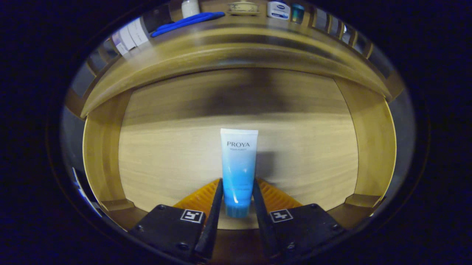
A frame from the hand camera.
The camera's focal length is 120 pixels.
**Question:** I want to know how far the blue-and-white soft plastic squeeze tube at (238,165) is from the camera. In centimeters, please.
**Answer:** 10.6 cm

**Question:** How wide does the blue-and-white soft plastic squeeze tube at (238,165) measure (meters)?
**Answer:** 0.031 m

